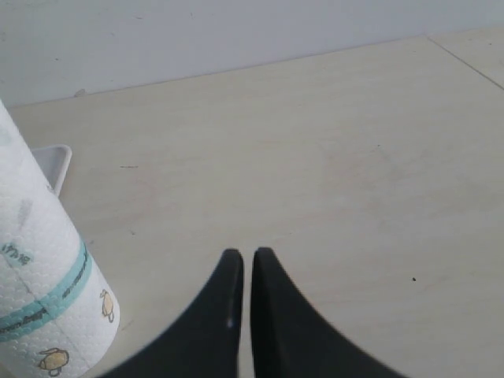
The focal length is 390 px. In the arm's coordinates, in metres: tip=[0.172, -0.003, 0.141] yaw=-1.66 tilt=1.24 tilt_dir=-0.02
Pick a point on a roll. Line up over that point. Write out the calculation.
Roll: pixel (43, 292)
Where the gripper would land: below the image
Error right in the image ≈ -0.136 m
Error up in the image ≈ 0.060 m
Image right, in the arm's axes = (cos(yaw), sin(yaw)) = (cos(-1.66), sin(-1.66)) = (-0.089, -0.996)
Image up, in the arm's axes = (-sin(yaw), cos(yaw)) = (0.996, -0.089)
Move = error right * image right + error up * image up = -0.136 * (-0.089, -0.996) + 0.060 * (0.996, -0.089) = (0.072, 0.130) m
New position = tip + move = (0.172, -0.003) + (0.072, 0.130) = (0.244, 0.127) m
Distance to move = sqrt(0.072^2 + 0.130^2) = 0.149 m
Lined up before moving (within 0.02 m)? 0.149 >= 0.02, so no
